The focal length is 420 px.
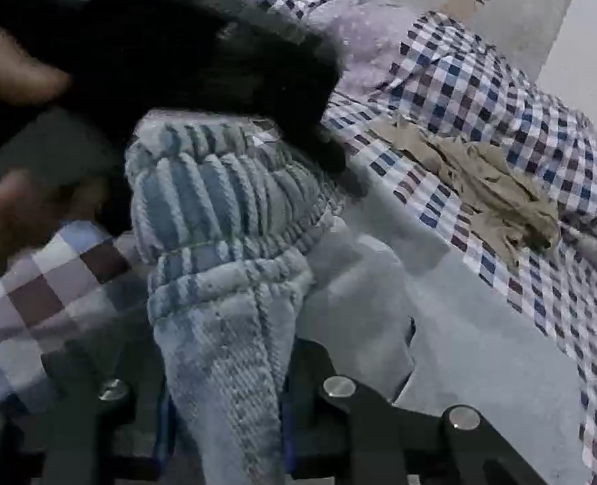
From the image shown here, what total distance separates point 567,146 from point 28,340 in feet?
3.17

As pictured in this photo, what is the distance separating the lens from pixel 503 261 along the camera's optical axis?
1.789 ft

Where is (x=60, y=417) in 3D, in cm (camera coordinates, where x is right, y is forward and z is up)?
(-4.3, 6.5, -3.5)

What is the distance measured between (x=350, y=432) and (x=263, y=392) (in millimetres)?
24

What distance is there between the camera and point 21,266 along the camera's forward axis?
19.5 centimetres

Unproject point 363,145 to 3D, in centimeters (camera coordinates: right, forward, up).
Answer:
(10.2, 62.0, 14.5)

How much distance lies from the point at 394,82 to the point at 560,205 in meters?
0.45

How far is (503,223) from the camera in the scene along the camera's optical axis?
631 millimetres

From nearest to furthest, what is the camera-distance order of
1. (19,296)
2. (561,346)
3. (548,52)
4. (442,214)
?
(19,296), (561,346), (442,214), (548,52)

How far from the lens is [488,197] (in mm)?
641

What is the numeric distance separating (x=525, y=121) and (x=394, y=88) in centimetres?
29.8

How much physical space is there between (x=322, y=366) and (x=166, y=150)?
6.4 centimetres

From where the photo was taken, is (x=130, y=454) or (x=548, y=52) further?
(x=548, y=52)

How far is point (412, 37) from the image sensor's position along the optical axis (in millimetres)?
797

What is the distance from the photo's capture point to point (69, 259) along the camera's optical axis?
21.4 centimetres

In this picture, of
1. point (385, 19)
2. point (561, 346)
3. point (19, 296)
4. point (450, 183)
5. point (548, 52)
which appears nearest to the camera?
point (19, 296)

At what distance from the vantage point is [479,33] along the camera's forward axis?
1.14 metres

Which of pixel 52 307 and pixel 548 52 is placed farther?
pixel 548 52

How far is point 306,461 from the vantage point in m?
0.07

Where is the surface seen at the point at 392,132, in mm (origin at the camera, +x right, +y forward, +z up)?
(169, 708, 188)

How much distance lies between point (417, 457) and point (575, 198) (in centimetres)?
89.0

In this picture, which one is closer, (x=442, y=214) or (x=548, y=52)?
(x=442, y=214)

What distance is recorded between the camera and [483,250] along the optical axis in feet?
1.76
